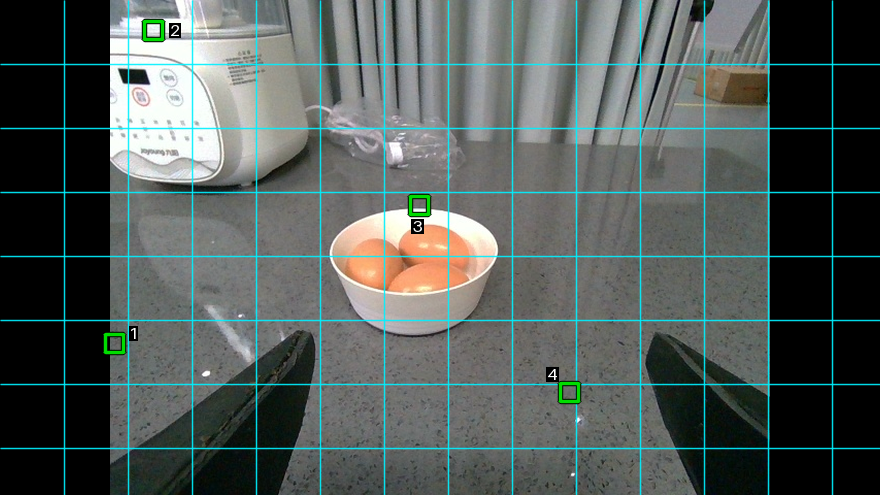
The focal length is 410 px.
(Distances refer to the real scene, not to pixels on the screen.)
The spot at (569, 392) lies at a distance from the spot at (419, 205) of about 29 centimeters.
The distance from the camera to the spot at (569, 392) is 24 centimeters.
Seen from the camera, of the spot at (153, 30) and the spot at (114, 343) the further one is the spot at (153, 30).
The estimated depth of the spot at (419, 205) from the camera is 47 centimeters.
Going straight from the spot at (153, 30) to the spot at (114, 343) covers 32 centimeters.
